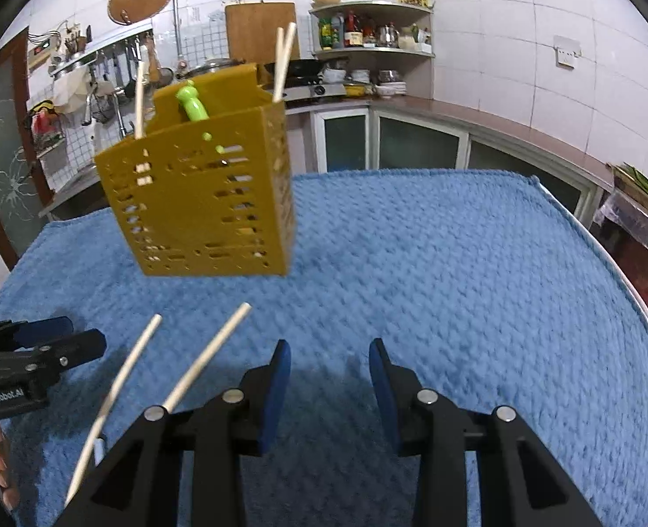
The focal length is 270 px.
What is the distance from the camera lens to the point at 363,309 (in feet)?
0.604

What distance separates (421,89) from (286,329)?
1805mm

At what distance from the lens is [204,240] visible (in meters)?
0.197

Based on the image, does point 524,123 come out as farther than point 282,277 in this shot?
Yes

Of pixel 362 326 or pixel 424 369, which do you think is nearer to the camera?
pixel 424 369

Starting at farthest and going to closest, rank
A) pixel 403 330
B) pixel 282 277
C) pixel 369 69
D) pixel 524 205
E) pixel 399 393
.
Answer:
pixel 369 69 → pixel 524 205 → pixel 282 277 → pixel 403 330 → pixel 399 393

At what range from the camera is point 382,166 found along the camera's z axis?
4.260ft

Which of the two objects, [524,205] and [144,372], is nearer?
[144,372]

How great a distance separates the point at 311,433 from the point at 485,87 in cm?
165.3

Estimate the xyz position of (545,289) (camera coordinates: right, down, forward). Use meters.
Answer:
(0.200, 0.021, 0.182)

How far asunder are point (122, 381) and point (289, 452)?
0.418 ft

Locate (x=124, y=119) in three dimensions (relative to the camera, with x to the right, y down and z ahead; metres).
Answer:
(-1.012, -0.745, 0.948)

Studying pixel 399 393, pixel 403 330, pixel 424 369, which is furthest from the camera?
pixel 403 330

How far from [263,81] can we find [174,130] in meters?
1.497

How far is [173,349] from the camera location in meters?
0.162

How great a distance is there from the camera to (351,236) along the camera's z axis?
9.89 inches

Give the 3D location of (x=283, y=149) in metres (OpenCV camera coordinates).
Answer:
(-0.031, -0.088, 0.194)

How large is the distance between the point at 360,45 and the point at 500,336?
5.606 feet

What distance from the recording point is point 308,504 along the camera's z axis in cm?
9.0

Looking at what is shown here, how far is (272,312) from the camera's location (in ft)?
0.614

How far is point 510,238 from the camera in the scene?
241 mm

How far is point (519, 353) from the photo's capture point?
14.2cm

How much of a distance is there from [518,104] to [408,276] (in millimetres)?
1442
